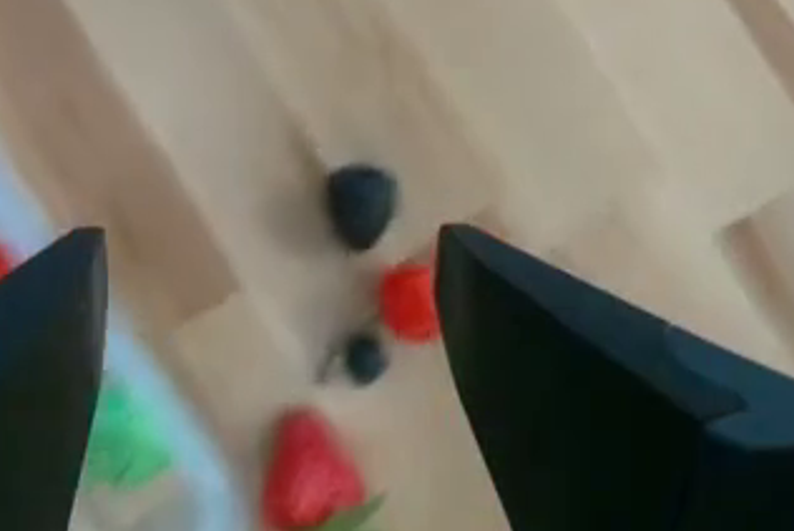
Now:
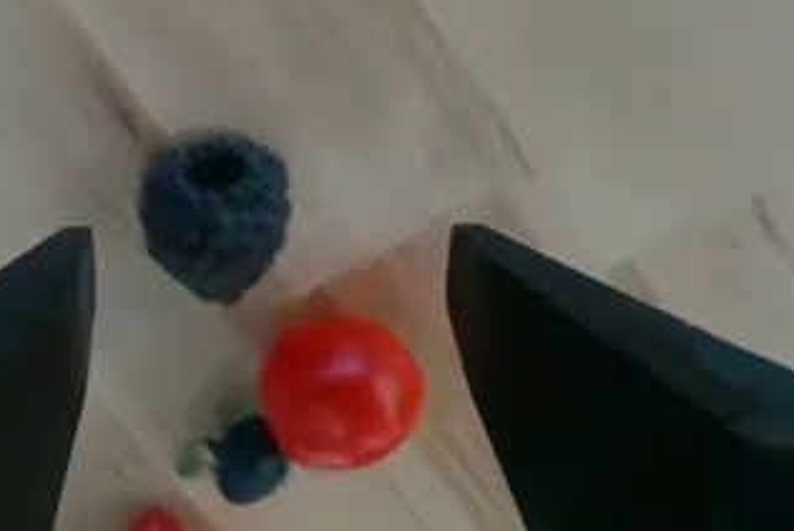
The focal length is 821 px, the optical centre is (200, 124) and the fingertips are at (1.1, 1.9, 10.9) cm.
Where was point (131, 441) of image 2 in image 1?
[288, 362]
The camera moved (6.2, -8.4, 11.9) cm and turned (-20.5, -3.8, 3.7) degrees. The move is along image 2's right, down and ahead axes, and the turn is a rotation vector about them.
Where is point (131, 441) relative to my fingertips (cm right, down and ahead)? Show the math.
Same point in image 1: (288, 362)
Lens distortion: small
With the camera's turn undone = (288, 362) rotated by (20.5, 3.8, -3.7) degrees = (345, 55)
Shift in y = 55 - 441 = -386 px
Pixels from centre = 55 - 124 = -69 px
Depth = (focal length * move down - pixels from centre * move ahead) / shift = (821 * (-8.4) - (-69) * 11.9) / (-386) = (-6896.4 - (-821.1)) / (-386) = -6075.3 / (-386) = 15.7 cm
Right of the camera = (x - centre x) * depth / focal length = (131 - 200) * 15.7 / 821 = -1.3 cm
Down from the camera = (y - centre y) * depth / focal length = (441 - 124) * 15.7 / 821 = 6.1 cm
From the fingertips = (right, down, depth) - fingertips = (-1.3, 6.1, 15.7) - (1.1, 1.9, 10.9) = (-2.4, 4.2, 4.8) cm
Between the fingers? no
